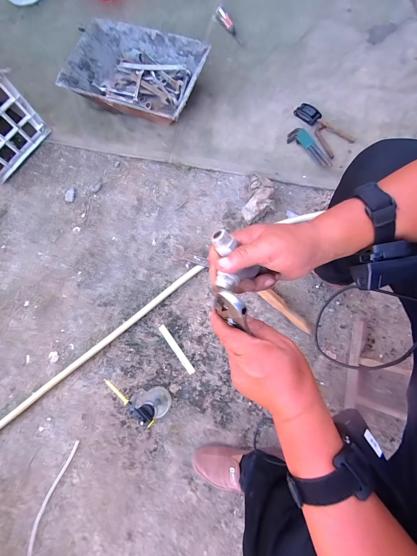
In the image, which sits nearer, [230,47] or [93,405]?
[93,405]

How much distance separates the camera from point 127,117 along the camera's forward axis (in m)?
0.882

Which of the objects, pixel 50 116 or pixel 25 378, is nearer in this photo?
pixel 25 378

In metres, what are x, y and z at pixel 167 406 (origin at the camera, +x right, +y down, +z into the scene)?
(-0.123, 0.383, 0.726)

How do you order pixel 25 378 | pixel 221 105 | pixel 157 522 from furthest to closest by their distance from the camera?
pixel 221 105
pixel 25 378
pixel 157 522

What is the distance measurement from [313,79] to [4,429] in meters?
1.513

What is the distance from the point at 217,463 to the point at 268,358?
0.565 m

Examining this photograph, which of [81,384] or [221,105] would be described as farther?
[221,105]

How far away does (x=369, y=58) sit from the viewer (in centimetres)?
83.5

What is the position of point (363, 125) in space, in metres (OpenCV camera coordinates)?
(0.502, -0.495, 0.790)

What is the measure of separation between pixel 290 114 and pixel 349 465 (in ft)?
3.163

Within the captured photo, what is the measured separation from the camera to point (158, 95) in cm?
84.5

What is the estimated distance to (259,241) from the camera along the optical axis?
0.251 m

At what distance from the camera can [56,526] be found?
676 mm

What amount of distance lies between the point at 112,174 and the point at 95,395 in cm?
73.7

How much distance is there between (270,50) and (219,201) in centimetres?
60.2

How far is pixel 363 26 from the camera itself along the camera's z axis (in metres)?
0.866

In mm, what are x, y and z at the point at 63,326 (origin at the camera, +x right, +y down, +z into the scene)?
(-463, 154, 777)

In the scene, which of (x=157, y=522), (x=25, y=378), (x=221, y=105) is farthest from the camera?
(x=221, y=105)

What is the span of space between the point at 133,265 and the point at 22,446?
0.613m

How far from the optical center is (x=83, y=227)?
0.837m

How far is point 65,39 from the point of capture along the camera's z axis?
36.69 inches

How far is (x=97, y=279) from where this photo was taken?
80.5cm
